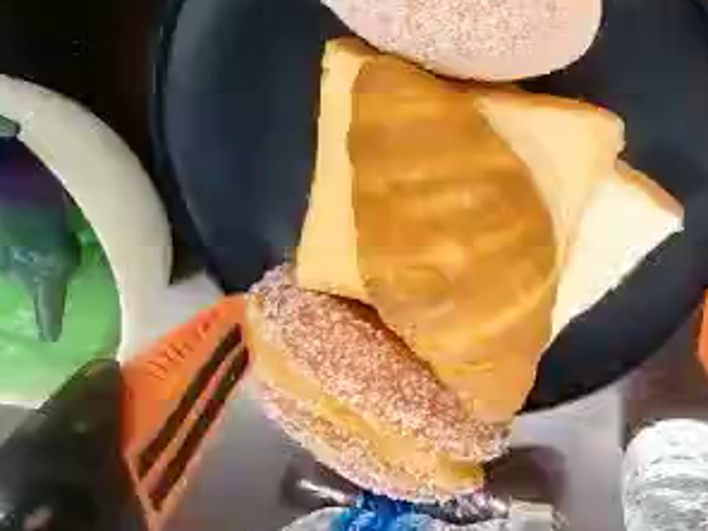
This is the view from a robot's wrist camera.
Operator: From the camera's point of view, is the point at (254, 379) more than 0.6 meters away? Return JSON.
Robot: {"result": false}
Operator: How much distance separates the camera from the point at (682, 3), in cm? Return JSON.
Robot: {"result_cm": 17}
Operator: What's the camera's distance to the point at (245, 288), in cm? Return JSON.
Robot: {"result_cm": 31}
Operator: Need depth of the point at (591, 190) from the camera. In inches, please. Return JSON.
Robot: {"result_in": 8}
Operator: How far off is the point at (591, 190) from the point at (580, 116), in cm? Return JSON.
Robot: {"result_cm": 3}
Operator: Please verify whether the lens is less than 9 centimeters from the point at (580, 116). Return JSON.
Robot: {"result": false}
